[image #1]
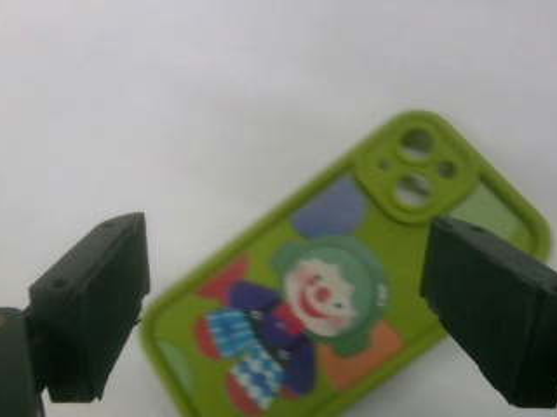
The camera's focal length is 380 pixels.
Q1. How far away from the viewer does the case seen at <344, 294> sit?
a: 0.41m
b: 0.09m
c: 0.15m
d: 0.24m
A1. c

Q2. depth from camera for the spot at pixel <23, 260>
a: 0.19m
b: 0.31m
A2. a

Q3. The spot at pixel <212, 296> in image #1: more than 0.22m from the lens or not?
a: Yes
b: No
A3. b

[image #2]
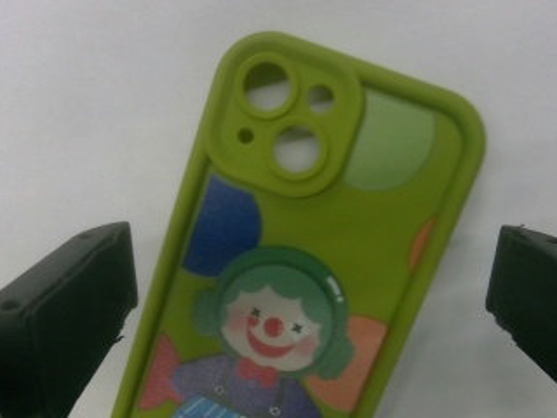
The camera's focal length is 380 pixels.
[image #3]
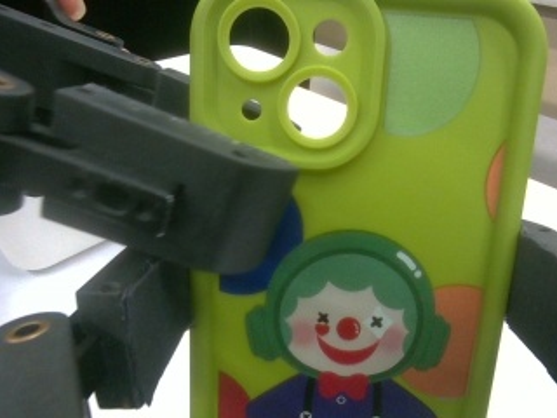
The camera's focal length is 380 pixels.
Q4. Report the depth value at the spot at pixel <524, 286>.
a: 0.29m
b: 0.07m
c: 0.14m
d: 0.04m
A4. b

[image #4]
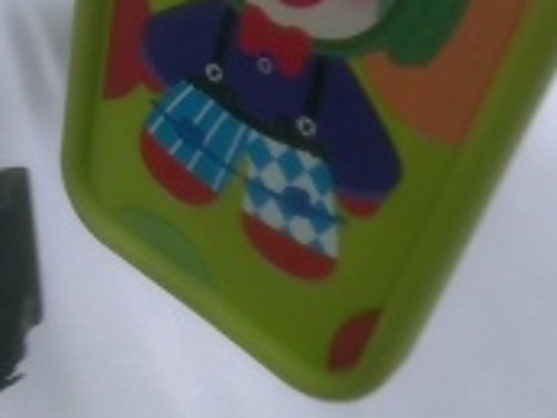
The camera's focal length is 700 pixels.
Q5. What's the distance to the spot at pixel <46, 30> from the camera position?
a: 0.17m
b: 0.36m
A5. b

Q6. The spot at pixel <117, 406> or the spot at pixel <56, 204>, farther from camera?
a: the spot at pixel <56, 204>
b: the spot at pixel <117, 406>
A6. a

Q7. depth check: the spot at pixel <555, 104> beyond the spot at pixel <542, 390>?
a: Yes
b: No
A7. a

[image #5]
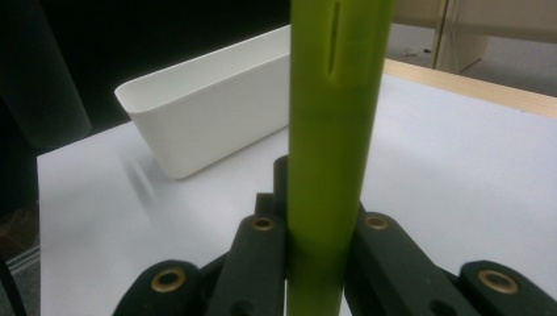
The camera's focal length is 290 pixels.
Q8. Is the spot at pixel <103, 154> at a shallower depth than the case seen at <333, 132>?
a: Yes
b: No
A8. b

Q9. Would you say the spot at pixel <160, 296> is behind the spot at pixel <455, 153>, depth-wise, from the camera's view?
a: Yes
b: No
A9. b

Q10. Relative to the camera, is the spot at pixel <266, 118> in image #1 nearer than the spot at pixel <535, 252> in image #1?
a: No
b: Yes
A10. a

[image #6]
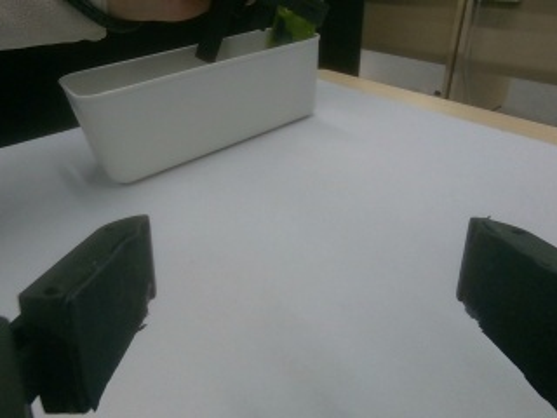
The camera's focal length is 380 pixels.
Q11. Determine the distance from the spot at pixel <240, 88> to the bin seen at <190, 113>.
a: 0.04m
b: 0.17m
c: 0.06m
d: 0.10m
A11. c

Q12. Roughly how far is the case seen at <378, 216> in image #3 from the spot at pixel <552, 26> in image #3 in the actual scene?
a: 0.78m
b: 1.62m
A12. b

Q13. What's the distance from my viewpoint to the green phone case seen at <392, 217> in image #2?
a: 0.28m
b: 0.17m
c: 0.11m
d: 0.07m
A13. c

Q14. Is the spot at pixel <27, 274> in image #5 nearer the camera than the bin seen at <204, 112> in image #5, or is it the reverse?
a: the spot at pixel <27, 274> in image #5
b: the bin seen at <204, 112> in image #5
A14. b

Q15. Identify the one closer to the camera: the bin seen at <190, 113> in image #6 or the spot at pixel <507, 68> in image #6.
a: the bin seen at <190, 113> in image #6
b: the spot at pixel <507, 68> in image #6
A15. a

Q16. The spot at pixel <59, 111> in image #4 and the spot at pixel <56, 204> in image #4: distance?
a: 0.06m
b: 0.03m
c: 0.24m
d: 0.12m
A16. a

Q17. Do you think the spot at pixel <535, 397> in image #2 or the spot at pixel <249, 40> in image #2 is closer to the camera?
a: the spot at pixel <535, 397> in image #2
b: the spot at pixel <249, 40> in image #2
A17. b

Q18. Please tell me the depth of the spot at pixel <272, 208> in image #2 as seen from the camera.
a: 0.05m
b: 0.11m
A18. b

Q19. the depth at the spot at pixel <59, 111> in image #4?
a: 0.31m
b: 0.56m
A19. a

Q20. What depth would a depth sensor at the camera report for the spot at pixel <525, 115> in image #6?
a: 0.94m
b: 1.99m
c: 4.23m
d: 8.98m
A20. b

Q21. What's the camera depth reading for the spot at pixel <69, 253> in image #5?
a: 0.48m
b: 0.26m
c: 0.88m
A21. b

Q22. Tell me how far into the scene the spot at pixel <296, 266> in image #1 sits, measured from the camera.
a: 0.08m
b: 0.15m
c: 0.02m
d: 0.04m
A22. b

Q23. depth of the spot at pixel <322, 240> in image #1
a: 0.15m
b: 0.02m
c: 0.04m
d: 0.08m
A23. a

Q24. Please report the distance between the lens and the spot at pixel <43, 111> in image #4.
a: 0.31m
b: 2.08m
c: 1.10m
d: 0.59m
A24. a

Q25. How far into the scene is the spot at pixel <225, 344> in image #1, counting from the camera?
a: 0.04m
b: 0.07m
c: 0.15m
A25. c

